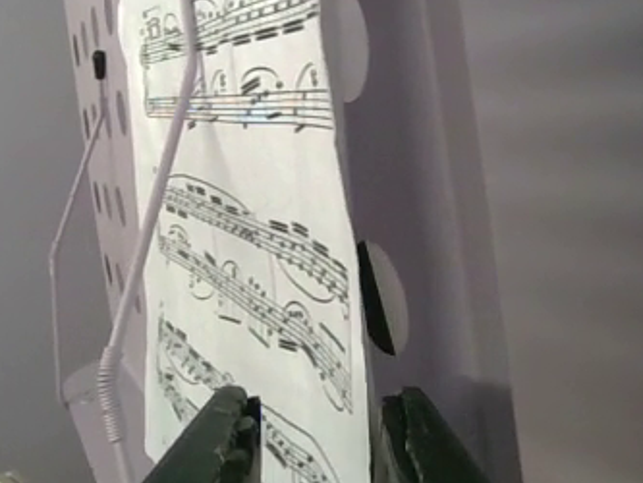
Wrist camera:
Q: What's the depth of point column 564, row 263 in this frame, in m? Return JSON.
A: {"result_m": 0.749}
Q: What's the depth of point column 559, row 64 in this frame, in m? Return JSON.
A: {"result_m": 0.662}
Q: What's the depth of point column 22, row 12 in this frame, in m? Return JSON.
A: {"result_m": 0.800}
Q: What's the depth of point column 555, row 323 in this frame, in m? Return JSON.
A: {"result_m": 0.792}
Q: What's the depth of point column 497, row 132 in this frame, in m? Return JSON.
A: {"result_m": 0.758}
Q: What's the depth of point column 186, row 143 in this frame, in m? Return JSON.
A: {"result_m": 0.192}
